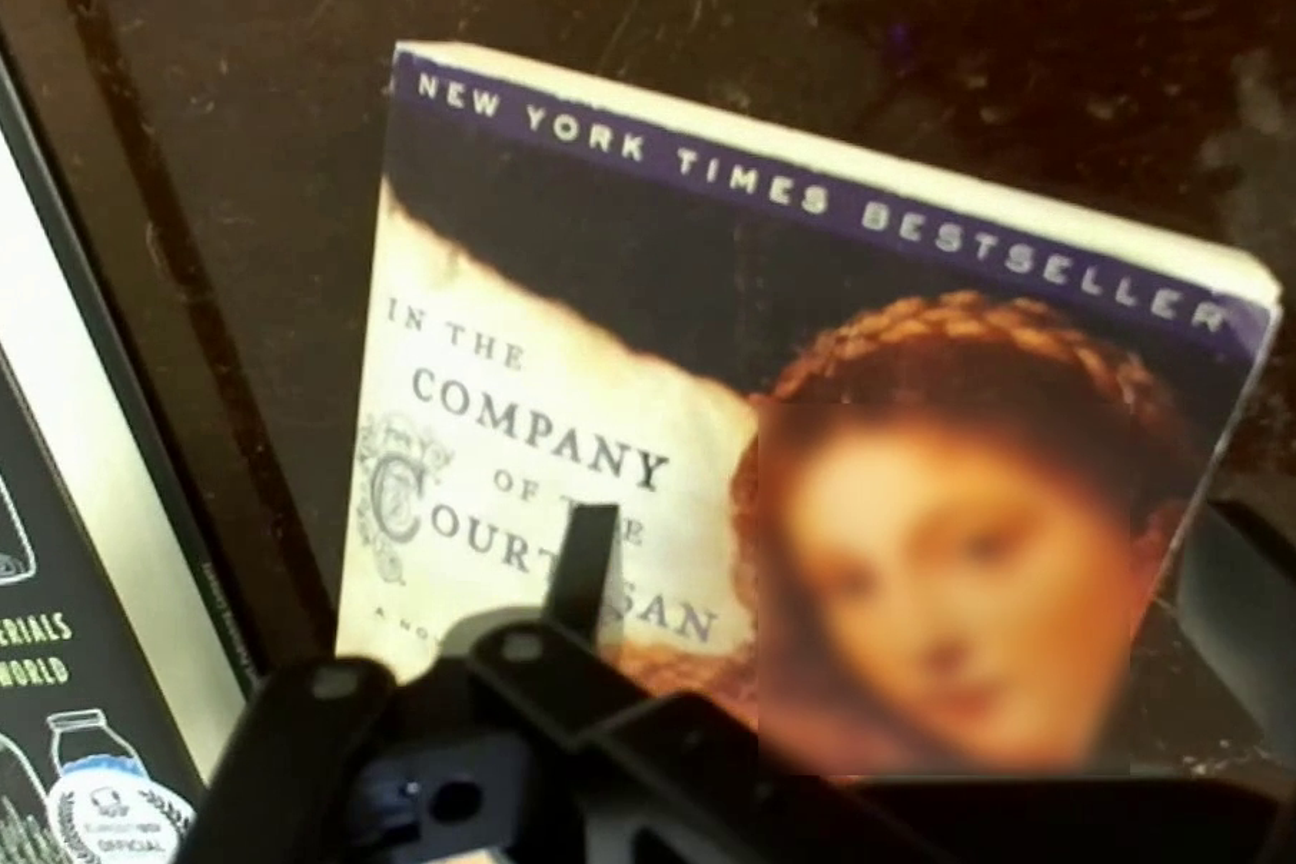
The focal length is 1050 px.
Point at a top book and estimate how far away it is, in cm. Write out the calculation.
Position in the image: (884, 369)
Edge pixels: (366, 342), (1170, 553)
Span in pixels = √((1170 − 366)² + (553 − 342)²) = 831 px
Real span ≈ 13.7 cm
Distance from the camera = focal length × real span ÷ span in pixels = 1050 × 13.7 ÷ 831 = 17.3 cm
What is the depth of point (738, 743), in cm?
9.1
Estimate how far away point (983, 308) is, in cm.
15.2
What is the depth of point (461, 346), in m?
0.179
